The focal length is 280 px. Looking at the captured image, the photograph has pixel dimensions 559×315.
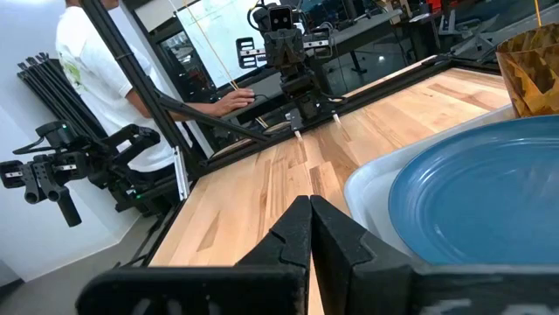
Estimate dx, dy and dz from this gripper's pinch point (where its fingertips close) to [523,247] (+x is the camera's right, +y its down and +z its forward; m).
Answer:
(0.192, 0.057, 0.128)

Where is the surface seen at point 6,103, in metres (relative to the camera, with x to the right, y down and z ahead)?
(-2.309, -0.449, 2.323)

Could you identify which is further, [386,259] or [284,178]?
[284,178]

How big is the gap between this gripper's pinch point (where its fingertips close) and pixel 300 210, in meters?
0.02

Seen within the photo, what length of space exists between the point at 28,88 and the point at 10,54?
302mm

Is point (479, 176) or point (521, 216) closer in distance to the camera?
point (521, 216)

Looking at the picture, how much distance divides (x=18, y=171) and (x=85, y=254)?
2.67 m

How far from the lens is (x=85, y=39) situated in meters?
0.92

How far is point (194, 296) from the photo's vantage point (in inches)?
1.37

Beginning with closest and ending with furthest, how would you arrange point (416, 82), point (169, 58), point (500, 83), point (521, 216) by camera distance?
point (521, 216), point (500, 83), point (416, 82), point (169, 58)

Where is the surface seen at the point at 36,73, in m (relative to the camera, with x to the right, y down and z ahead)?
(-2.182, -0.744, 2.453)

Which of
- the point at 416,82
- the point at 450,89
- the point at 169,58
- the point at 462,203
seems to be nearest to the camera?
the point at 462,203

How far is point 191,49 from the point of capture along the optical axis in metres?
3.24

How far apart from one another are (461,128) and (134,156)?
86.7 cm

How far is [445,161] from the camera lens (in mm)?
356

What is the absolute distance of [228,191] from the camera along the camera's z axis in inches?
24.67

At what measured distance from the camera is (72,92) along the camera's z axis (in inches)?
99.59

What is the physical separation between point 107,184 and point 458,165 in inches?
34.49

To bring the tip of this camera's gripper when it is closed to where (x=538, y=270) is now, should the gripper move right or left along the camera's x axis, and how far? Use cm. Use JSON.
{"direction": "right", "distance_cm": 2.1}

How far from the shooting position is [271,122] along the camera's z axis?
95.5 cm

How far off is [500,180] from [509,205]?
0.04 metres

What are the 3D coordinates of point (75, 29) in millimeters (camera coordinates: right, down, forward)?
(-694, -426, 926)

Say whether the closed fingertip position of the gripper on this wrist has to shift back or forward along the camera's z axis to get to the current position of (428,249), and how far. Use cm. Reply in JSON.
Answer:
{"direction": "forward", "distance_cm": 15.2}

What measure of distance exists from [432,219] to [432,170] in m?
0.08

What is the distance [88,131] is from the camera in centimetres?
262.1

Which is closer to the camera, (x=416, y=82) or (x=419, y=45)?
(x=416, y=82)

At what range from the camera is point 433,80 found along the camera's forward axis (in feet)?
2.22
